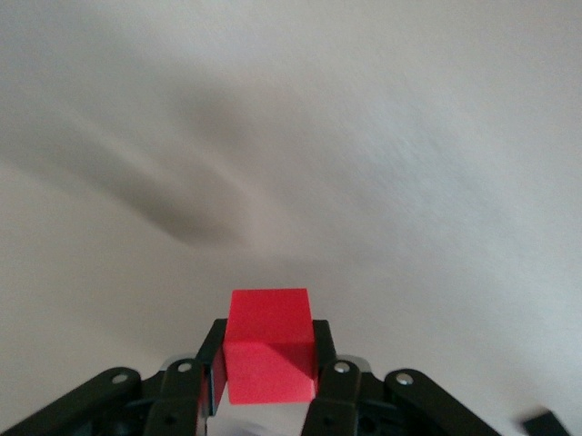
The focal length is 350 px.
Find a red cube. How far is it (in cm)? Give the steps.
Position in the image: (271, 344)
Edges: (267, 288), (272, 403)
Size in the image = sqrt((272 - 267)^2 + (403 - 288)^2) = 115 px
Physical size: about 4.9 cm
Depth = focal length * physical size / size in the image = 350 * 4.9 / 115 = 14.9 cm
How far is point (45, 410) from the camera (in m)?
0.095
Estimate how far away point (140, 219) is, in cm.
20.9
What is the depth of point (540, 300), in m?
0.272
